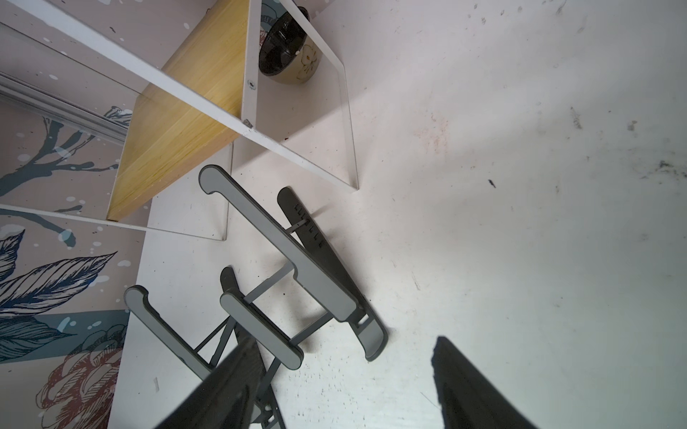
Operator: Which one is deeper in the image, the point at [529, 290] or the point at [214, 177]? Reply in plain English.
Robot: Probably the point at [214, 177].
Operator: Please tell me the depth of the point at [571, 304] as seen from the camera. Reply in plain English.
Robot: 18.1 centimetres, roughly.
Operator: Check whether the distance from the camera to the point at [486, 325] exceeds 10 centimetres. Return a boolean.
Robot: true
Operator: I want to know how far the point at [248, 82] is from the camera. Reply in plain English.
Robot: That's 19.3 centimetres.
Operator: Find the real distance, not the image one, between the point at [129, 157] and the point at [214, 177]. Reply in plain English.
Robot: That's roughly 18.1 centimetres.
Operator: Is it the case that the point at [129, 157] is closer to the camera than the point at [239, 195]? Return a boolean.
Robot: false
